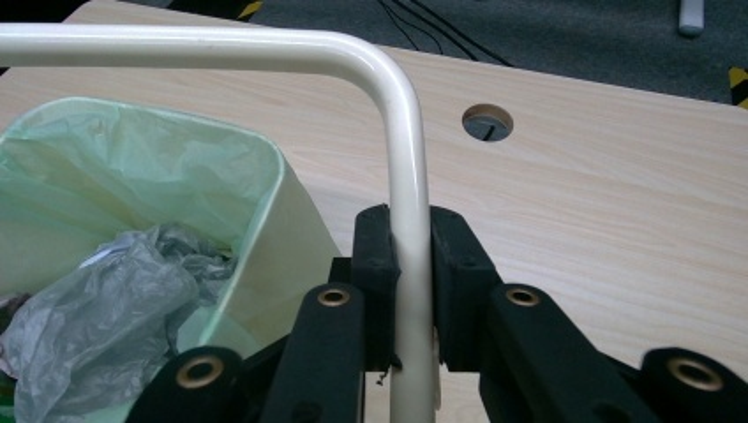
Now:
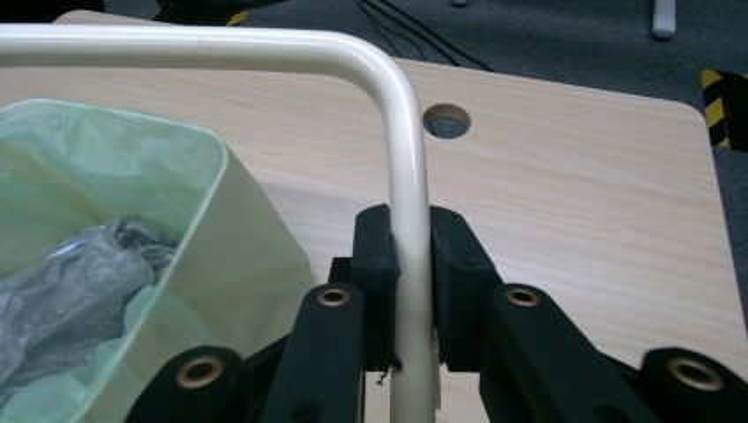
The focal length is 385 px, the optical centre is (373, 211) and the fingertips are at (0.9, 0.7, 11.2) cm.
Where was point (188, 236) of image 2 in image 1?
[247, 253]
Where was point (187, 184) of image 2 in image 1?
[237, 192]
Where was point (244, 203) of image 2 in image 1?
[297, 214]
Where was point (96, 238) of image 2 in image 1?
[137, 249]
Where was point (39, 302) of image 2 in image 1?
[80, 317]
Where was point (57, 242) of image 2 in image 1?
[91, 248]
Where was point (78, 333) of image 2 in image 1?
[121, 353]
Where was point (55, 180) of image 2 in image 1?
[91, 184]
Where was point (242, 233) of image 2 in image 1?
[294, 246]
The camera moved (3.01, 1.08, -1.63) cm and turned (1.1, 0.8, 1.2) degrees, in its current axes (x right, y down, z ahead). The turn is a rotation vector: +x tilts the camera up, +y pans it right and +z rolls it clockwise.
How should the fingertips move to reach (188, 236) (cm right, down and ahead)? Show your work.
Same point in image 1: (247, 253)
Lens distortion: small
With the camera's turn undone = (247, 253) rotated by (-1.1, -0.8, -1.2) degrees = (242, 263)
Shift in x = 242 - 188 = 54 px
Pixels from centre = 242 - 373 = -131 px
Depth = (focal length * move right - pixels from centre * move ahead) / shift = (385 * 3.01 - (-131) * (-1.63)) / 54 = (1158.85 - 213.53) / 54 = 945.32 / 54 = 17.5 cm
Right of the camera = (x - centre x) * depth / focal length = (188 - 373) * 17.5 / 385 = -8.4 cm
Down from the camera = (y - centre y) * depth / focal length = (236 - 211) * 17.5 / 385 = 1.1 cm
Offset = (right, down, depth) - fingertips = (-8.4, 1.1, 17.5) - (0.9, 0.7, 11.2) = (-9.3, 0.4, 6.3) cm
Between the fingers? no
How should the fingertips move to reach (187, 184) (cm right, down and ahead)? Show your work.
Same point in image 1: (237, 192)
Lens distortion: small
With the camera's turn undone = (237, 192) rotated by (-1.1, -0.8, -1.2) degrees = (231, 202)
Shift in x = 231 - 187 = 44 px
Pixels from centre = 231 - 373 = -142 px
Depth = (focal length * move right - pixels from centre * move ahead) / shift = (385 * 3.01 - (-142) * (-1.63)) / 44 = (1158.85 - 231.46) / 44 = 927.39 / 44 = 21.1 cm
Right of the camera = (x - centre x) * depth / focal length = (187 - 373) * 21.1 / 385 = -10.2 cm
Down from the camera = (y - centre y) * depth / focal length = (184 - 211) * 21.1 / 385 = -1.5 cm
Offset = (right, down, depth) - fingertips = (-10.2, -1.5, 21.1) - (0.9, 0.7, 11.2) = (-11.1, -2.2, 9.9) cm
Between the fingers? no
